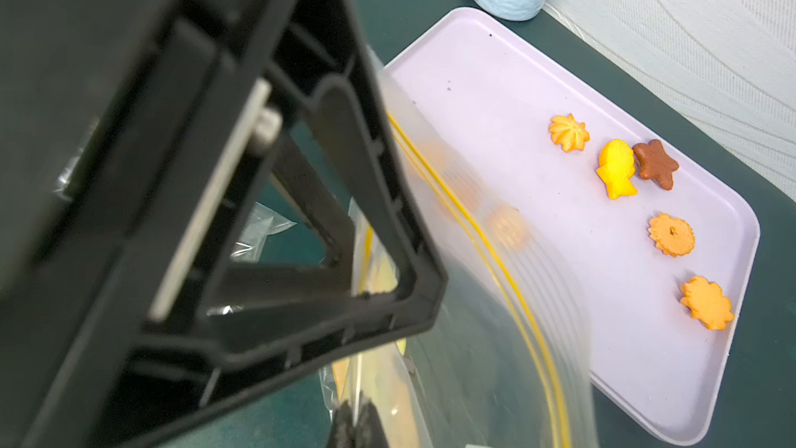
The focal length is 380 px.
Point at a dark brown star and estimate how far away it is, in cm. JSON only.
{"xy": [655, 163], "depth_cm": 39.1}
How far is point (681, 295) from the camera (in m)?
0.35
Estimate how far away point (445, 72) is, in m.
0.42
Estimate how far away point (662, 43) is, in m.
0.46
